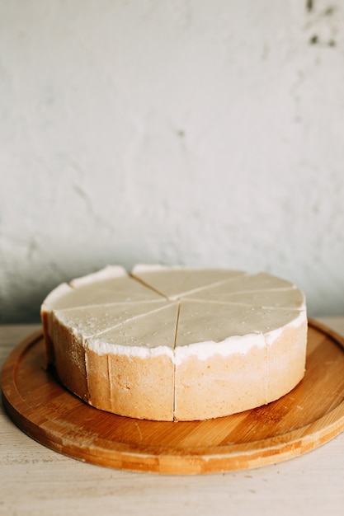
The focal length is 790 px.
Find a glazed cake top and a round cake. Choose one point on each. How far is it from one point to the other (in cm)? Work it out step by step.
Glazed cake top: pixel (175, 310), depth ≈ 71.7 cm
Round cake: pixel (175, 340), depth ≈ 65.2 cm
Gap across the image ≈ 2.0 cm
Depth gap = 71.7 − 65.2 = 6.5 cm
Straight-line distance = √(gap across the image² + depth gap²) = √(2.0² + 6.5²) = 6.8 cm
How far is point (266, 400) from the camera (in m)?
0.669
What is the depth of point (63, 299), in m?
0.749
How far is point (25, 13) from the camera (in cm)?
84.3
